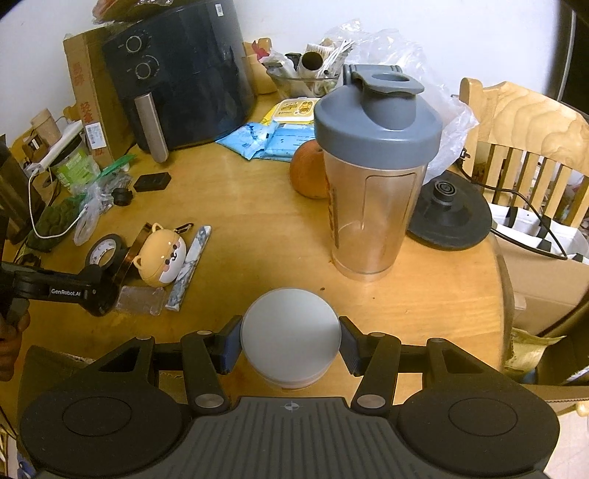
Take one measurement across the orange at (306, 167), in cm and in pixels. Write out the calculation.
Actual size ≈ 7.4 cm
Endpoints: (303, 143), (310, 199)
Size in pixels = √((310 − 303)² + (199 − 143)²) = 56 px
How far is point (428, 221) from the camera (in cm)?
29.9
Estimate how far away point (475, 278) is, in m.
0.266
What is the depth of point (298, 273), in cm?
30.0
